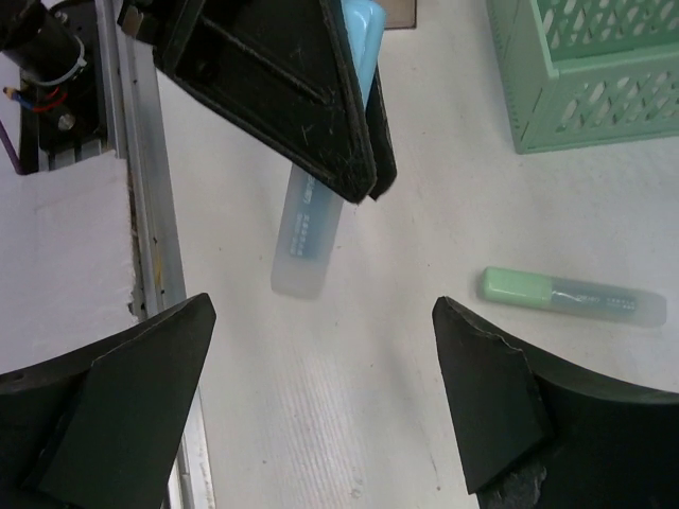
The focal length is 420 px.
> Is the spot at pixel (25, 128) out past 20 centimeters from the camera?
yes
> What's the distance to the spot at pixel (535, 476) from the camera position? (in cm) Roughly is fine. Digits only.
8
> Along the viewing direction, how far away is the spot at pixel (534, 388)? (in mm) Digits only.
76
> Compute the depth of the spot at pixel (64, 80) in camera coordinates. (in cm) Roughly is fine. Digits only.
43
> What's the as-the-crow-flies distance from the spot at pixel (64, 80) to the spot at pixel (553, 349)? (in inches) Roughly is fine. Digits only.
21
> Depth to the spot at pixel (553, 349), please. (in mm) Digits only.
286
